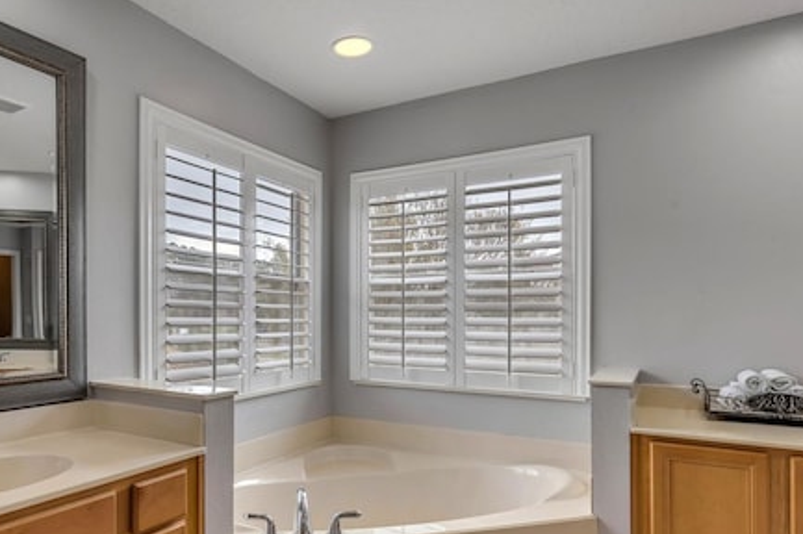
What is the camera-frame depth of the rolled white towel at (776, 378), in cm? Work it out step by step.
Edges: (762, 378), (797, 379)
Physical size across the line of sight ≈ 13.4 cm
Size in the image = √((797 − 762)² + (379 − 378)²) = 35 px
Focal length ≈ 560 px
Distance = focal length × physical size / size in the image = 560 × 13.4 / 35 = 214.4 cm
